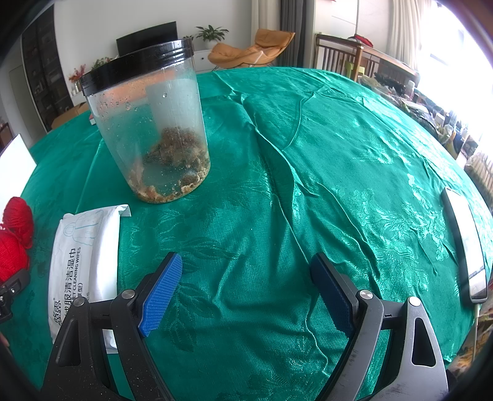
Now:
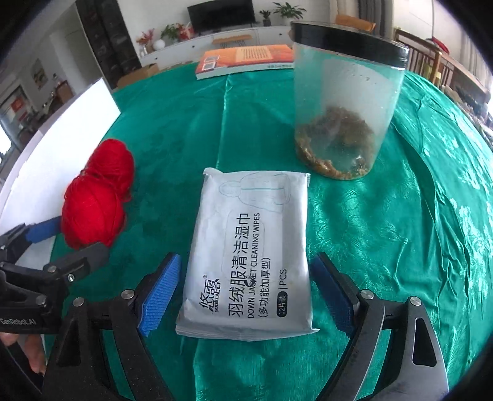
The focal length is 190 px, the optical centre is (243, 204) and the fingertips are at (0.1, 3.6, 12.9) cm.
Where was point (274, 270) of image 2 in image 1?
[84, 293]
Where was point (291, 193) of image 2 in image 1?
[100, 227]
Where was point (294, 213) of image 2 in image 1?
[97, 244]
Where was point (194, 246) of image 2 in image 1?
[50, 276]
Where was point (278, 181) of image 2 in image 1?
[96, 217]
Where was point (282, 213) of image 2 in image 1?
[92, 245]
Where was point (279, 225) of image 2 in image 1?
[89, 256]
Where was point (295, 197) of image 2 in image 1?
[101, 230]
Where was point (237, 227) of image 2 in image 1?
[68, 260]
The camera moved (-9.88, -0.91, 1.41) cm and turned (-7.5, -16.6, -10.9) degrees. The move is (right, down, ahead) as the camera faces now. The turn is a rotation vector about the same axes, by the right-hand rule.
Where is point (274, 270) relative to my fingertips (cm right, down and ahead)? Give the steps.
Same point in image 1: (84, 293)
Lens distortion: too large to triangulate
Depth by eye ≈ 9.9 cm
Right of the camera ≈ 1.7 cm
Down from the camera ≈ 3.6 cm
Offset = (right, down, depth) - fingertips = (1.7, 3.6, 9.9) - (0.1, 3.6, 12.9) = (1.6, 0.0, -3.0) cm
If I closed now, would that point be between the fingertips? maybe
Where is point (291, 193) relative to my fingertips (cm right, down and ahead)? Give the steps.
Same point in image 1: (100, 227)
Lens distortion: too large to triangulate
Depth by eye ≈ 12.1 cm
Right of the camera = (x - centre x) × depth / focal length = (291 - 243) × 12.1 / 190 = 3.1 cm
Down from the camera = (y - centre y) × depth / focal length = (193 - 204) × 12.1 / 190 = -0.7 cm
Offset = (right, down, depth) - fingertips = (3.1, -0.7, 12.1) - (0.1, 3.6, 12.9) = (3.0, -4.3, -0.8) cm
If I closed now, would that point be between the fingertips? no
